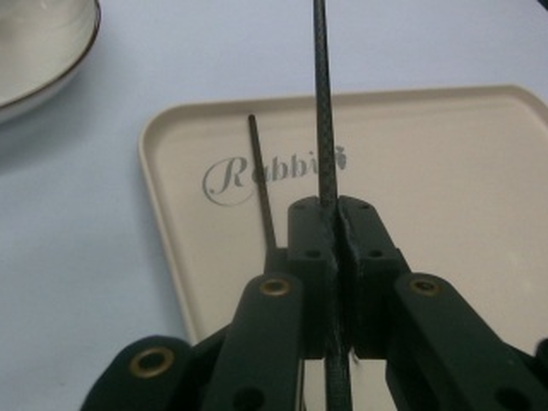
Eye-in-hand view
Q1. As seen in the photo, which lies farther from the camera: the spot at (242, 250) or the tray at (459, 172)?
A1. The tray at (459, 172)

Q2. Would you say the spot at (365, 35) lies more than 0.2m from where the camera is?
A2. Yes

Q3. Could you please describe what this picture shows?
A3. A dark gripper with brass-coloured fittings is held over a cream tray with grey lettering, which sits on a pale surface with part of a dark-rimmed white dish at the upper left.

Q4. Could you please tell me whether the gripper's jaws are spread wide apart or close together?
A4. The gripper's jaws are close together.

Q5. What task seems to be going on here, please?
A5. The gripper seems to be handling a thin, dark, stick-like object over the tray.

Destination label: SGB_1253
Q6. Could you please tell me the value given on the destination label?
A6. The destination label gives the value SGB_1253.

